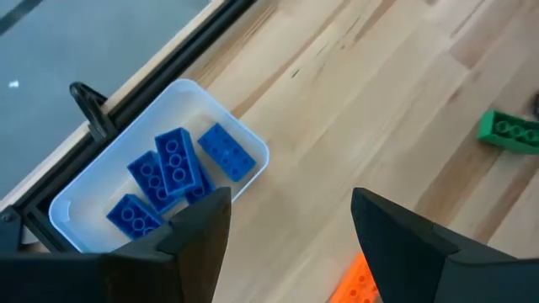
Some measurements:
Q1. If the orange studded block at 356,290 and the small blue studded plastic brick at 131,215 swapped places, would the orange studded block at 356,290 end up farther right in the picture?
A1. no

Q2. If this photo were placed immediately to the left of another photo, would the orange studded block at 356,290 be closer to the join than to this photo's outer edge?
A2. yes

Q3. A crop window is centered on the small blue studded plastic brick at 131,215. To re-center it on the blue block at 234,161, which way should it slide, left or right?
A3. right

